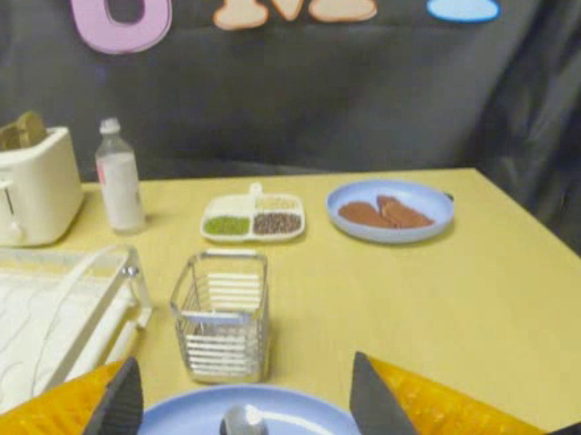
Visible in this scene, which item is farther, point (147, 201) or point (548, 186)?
point (548, 186)

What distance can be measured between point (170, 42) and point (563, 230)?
1065mm

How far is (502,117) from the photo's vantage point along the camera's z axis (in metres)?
0.835

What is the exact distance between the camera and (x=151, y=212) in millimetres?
674

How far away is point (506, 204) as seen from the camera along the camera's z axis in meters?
0.661

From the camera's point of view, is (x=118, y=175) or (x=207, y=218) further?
(x=207, y=218)

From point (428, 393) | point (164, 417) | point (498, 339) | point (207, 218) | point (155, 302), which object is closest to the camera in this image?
point (428, 393)

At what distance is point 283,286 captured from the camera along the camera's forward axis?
50.1cm

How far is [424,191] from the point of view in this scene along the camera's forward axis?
26.47 inches

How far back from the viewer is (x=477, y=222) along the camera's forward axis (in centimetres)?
61.5

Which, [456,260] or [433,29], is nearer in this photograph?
[456,260]

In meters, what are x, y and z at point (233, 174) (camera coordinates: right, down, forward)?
(-0.127, -0.109, 0.947)

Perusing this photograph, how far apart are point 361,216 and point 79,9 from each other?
0.781 metres

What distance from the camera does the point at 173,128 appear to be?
2.939ft

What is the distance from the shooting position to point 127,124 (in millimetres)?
892

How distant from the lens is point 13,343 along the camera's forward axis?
0.383 meters

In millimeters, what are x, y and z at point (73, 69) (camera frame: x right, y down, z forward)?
(-482, -381, 826)

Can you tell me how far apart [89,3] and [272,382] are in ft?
3.001

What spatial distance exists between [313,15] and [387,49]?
16.8cm

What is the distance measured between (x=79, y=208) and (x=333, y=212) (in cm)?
43.5

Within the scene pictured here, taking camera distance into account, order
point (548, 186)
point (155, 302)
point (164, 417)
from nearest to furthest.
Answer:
point (164, 417) → point (155, 302) → point (548, 186)

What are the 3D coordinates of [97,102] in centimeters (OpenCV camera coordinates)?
(-42.9, -29.5, 86.5)

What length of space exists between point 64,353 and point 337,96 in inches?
29.55
